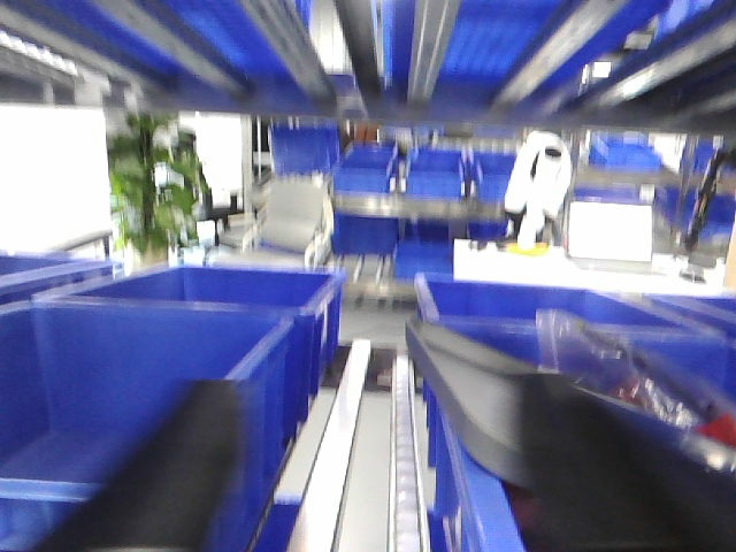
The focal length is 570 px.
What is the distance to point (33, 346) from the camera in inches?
29.74

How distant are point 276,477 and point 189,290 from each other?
552 mm

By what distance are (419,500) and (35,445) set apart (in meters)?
0.500

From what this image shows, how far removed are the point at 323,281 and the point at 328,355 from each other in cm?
15.9

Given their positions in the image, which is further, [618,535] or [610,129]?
[610,129]

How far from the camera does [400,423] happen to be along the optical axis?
2.597 feet

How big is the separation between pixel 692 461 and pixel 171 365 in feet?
2.465

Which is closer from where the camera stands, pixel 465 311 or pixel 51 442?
pixel 51 442

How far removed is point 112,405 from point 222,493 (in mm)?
775

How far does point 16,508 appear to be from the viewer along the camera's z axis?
35.9 centimetres

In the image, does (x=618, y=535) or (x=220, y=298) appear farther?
(x=220, y=298)

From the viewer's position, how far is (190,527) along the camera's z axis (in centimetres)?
8.4

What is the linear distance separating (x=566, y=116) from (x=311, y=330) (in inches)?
21.15

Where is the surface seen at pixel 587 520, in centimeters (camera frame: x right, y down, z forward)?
(3.3, 4.0, 8.7)

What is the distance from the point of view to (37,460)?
70.4 centimetres

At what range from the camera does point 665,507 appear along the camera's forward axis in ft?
0.287

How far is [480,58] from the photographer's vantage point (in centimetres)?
76.3

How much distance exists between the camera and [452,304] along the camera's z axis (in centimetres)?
110.2

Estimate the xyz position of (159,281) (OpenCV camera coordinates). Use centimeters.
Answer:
(-38.8, 4.5, 105.9)

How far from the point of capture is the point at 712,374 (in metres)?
0.772

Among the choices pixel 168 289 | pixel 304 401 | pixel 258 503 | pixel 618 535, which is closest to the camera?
pixel 618 535

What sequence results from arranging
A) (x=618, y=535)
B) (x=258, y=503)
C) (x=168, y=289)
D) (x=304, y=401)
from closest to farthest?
(x=618, y=535) < (x=258, y=503) < (x=304, y=401) < (x=168, y=289)

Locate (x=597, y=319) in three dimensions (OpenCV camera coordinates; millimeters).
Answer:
(416, 114, 1045)
